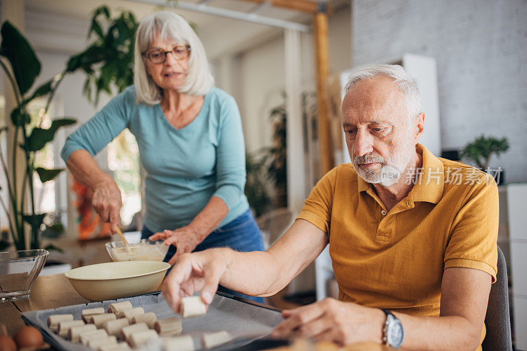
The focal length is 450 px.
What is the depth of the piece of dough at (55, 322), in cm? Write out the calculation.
Opposite edges: (49, 328), (71, 314)
True span ≈ 4.7 cm
Apparent span = √((71 − 49)² + (328 − 314)²) = 26 px
Depth = focal length × true span / apparent span = 450 × 4.7 / 26 = 81.3 cm
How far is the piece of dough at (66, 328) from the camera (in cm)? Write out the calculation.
Opposite edges: (59, 335), (81, 319)
True span ≈ 4.6 cm
Apparent span = √((81 − 59)² + (335 − 319)²) = 27 px
Depth = focal length × true span / apparent span = 450 × 4.6 / 27 = 76.7 cm
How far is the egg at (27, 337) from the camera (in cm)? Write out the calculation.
Opposite edges: (13, 338), (43, 338)
True span ≈ 4.7 cm
Apparent span = 43 − 13 = 30 px
Depth = focal length × true span / apparent span = 450 × 4.7 / 30 = 70.5 cm
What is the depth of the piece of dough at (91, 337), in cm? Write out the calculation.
Opposite edges: (80, 341), (105, 331)
True span ≈ 4.4 cm
Apparent span = √((105 − 80)² + (341 − 331)²) = 27 px
Depth = focal length × true span / apparent span = 450 × 4.4 / 27 = 73.3 cm
